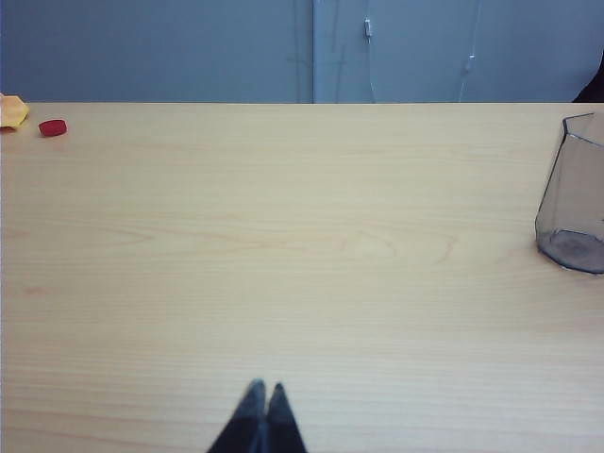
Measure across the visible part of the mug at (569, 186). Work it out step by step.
Physical size ≈ 11.5 cm
Edges: (569, 117), (569, 268)
Apparent size = 268 - 117 = 151 px
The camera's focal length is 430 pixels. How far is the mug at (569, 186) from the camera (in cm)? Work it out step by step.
Depth = focal length × physical size / apparent size = 430 × 11.5 / 151 = 32.7 cm
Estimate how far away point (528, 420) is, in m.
0.231
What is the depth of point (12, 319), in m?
0.298
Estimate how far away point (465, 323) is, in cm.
29.0
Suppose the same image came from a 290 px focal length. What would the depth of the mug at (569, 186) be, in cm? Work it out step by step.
Depth = focal length × physical size / apparent size = 290 × 11.5 / 151 = 22.1 cm
